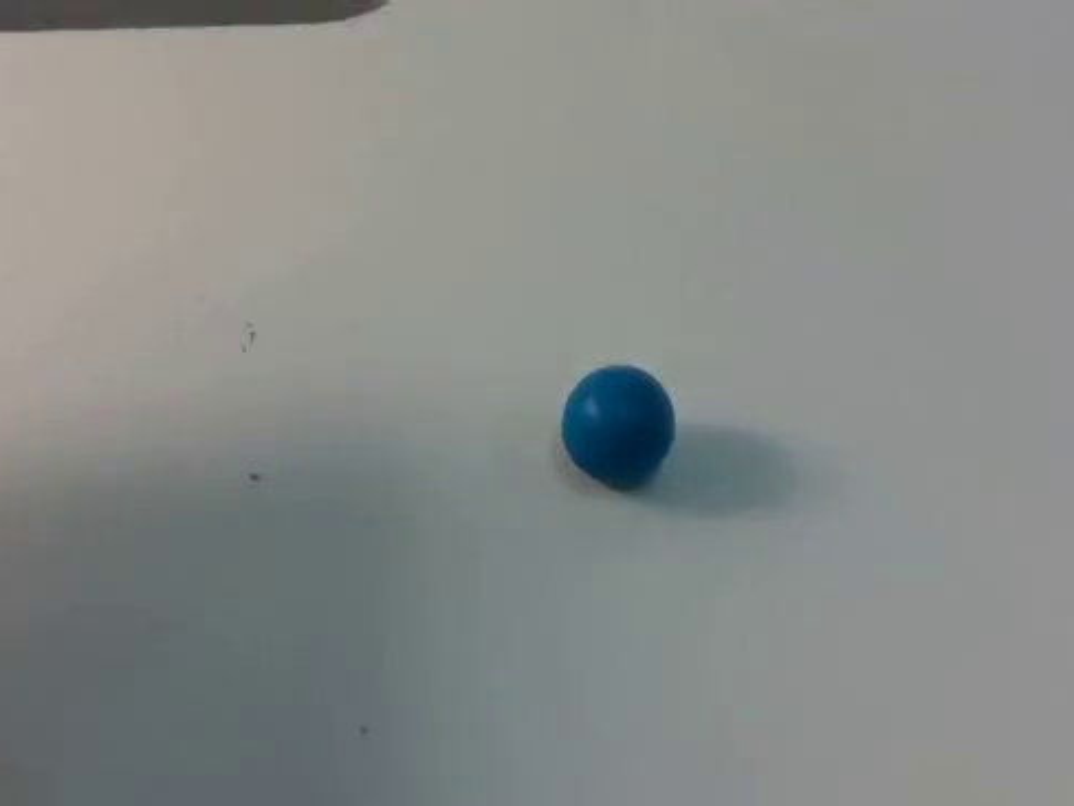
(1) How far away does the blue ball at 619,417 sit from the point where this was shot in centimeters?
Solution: Approximately 48.6 cm
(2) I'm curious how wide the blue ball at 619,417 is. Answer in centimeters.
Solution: Approximately 4.2 cm
